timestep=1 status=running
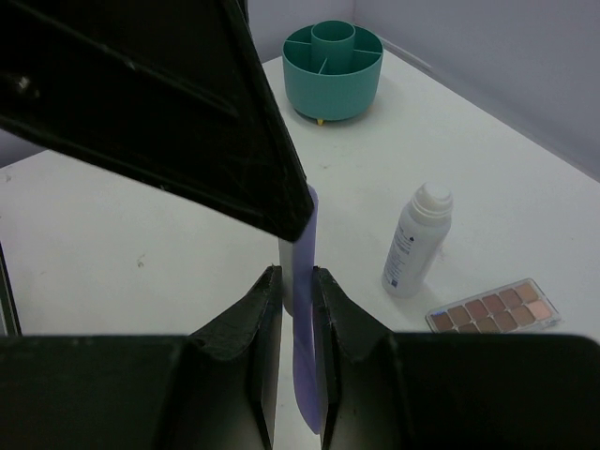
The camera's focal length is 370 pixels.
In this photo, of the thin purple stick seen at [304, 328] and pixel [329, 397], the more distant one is the thin purple stick seen at [304, 328].
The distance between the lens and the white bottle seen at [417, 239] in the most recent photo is 12 inches.
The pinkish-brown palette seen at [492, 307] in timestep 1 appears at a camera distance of 15 inches.
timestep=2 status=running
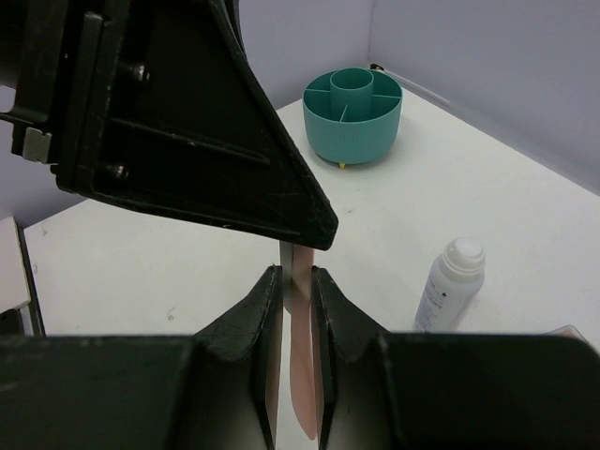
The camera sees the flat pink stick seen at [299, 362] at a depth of 6 inches.
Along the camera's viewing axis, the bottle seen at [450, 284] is 12 inches out.
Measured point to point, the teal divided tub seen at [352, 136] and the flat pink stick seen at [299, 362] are 17 inches apart.
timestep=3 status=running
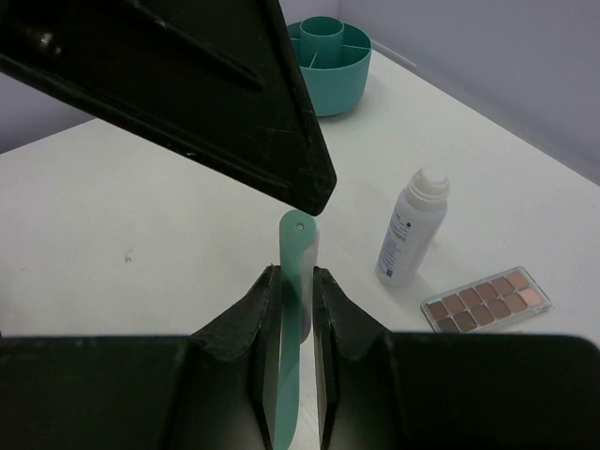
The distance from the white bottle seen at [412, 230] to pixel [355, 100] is 12 inches.
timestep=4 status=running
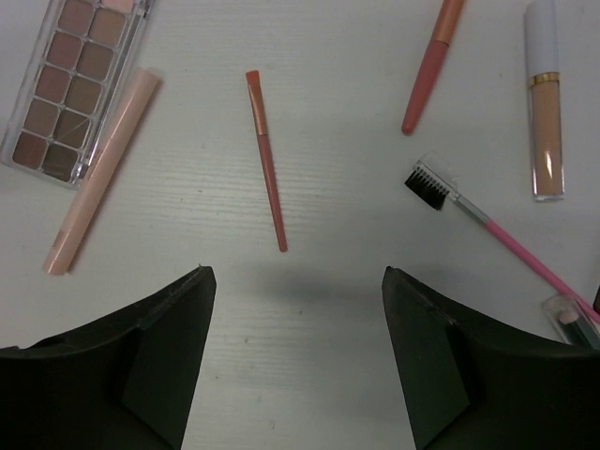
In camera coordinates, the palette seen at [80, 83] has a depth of 8 inches.
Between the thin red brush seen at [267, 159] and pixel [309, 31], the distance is 3 inches.
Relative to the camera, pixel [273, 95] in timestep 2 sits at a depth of 29 inches.
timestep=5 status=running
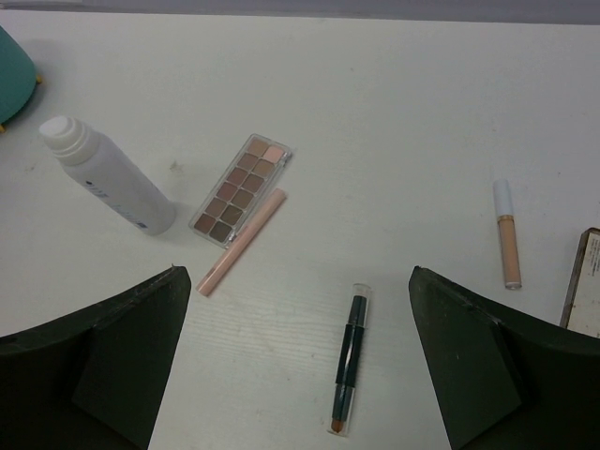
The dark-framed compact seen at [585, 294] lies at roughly 12 inches from the camera.
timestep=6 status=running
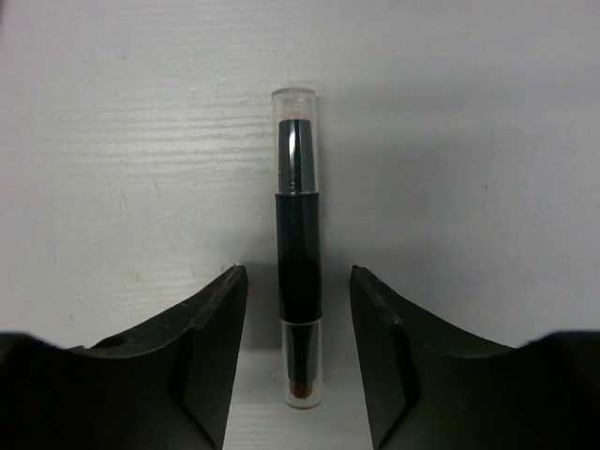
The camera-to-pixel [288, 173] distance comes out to 5 inches.
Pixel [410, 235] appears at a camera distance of 6 inches.
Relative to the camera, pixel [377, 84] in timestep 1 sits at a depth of 22 inches.
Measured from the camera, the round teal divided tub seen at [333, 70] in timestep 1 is 21 inches away.
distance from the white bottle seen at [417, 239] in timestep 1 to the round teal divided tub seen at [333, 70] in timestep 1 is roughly 13 inches
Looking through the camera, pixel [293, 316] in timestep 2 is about 6 inches away.
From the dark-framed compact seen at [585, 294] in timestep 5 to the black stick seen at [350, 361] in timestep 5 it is 8 inches.
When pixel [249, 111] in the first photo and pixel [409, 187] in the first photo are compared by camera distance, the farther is pixel [409, 187] in the first photo.
